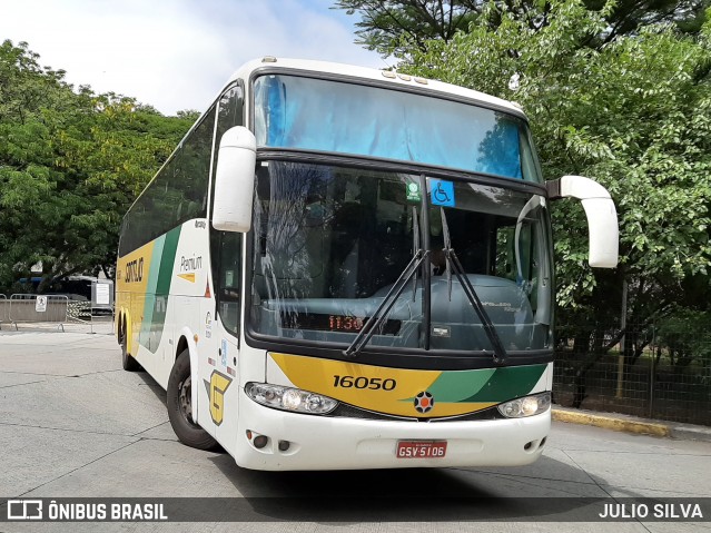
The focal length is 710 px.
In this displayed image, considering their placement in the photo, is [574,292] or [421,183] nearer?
[421,183]

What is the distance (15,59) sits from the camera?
34.0m

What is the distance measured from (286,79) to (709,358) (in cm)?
780

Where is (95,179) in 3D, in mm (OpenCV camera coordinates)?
(-10559, -3520, 28679)

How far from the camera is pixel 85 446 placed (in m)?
6.92

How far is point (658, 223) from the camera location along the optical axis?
375 inches

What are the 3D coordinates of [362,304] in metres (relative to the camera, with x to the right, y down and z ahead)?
(0.05, 0.27, 5.10)

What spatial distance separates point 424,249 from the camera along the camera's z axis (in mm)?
5231

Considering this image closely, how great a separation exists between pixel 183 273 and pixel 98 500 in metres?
2.84

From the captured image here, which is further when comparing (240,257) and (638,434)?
(638,434)

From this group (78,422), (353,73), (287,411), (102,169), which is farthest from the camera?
(102,169)

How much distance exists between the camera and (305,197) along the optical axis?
519 centimetres

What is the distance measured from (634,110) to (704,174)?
1.74 meters

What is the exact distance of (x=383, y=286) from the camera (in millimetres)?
5156

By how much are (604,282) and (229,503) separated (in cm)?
812

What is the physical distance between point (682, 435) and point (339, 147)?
290 inches

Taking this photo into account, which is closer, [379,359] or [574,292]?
[379,359]

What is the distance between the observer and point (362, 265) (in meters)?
5.19

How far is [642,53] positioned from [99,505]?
31.0ft

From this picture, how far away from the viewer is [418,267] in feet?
17.0

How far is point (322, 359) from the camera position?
4.88 m

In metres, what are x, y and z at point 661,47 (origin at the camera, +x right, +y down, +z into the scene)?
(4.56, -3.26, 10.53)

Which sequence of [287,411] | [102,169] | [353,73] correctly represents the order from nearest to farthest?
[287,411] < [353,73] < [102,169]
